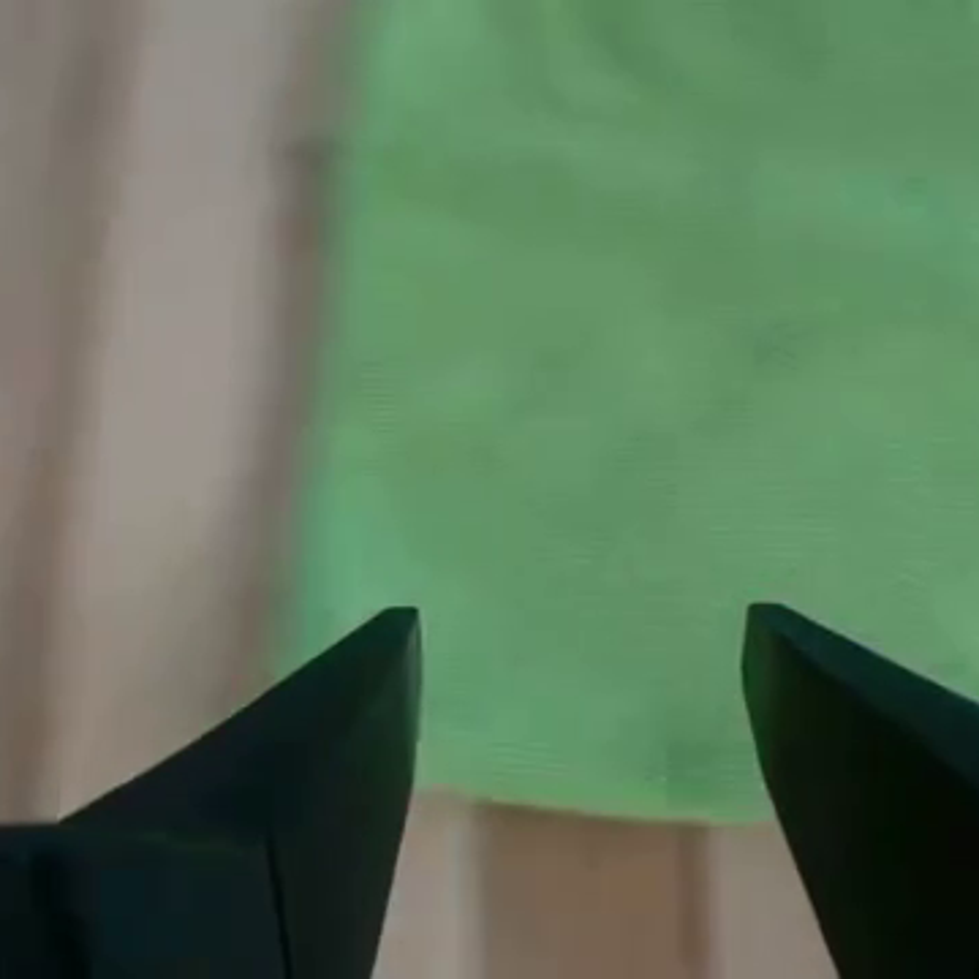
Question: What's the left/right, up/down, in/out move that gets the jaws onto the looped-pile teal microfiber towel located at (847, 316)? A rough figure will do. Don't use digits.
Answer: six centimetres right, three centimetres up, nine centimetres forward

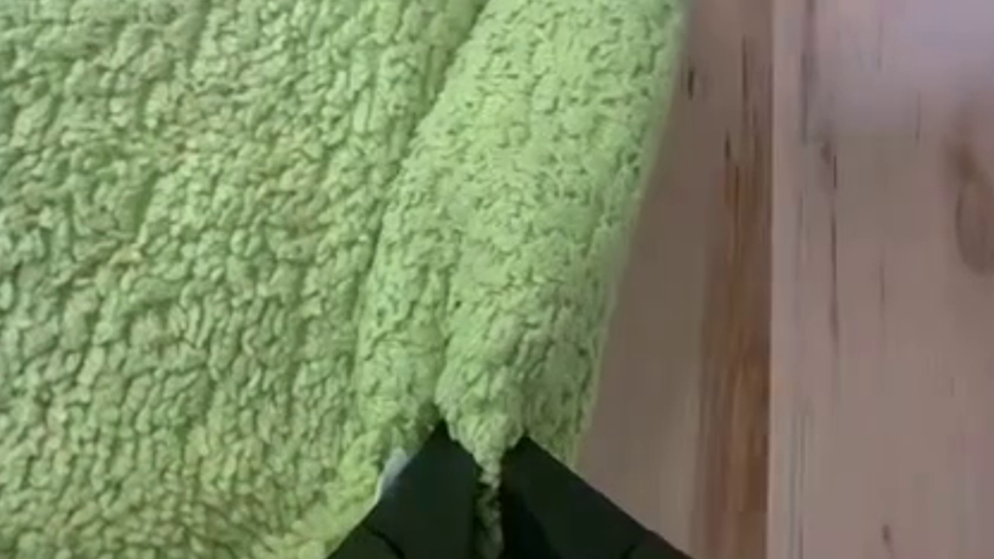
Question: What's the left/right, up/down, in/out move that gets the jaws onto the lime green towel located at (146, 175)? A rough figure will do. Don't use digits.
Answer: five centimetres left, four centimetres up, two centimetres forward

